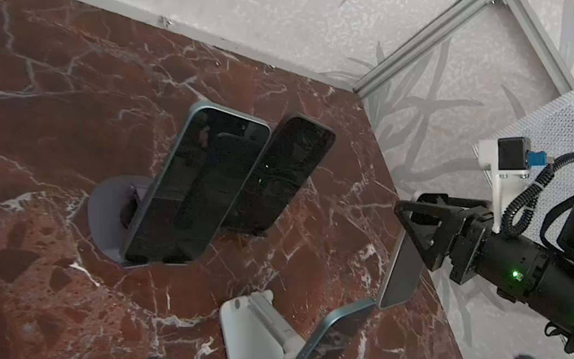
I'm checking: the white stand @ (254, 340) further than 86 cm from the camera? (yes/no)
no
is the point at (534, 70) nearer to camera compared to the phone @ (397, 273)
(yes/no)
no
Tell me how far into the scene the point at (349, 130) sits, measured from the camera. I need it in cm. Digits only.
74
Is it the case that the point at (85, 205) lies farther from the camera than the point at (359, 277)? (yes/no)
no
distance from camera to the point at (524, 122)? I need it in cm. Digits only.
55
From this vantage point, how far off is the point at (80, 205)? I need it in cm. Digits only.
36
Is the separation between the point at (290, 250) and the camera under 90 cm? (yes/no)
yes
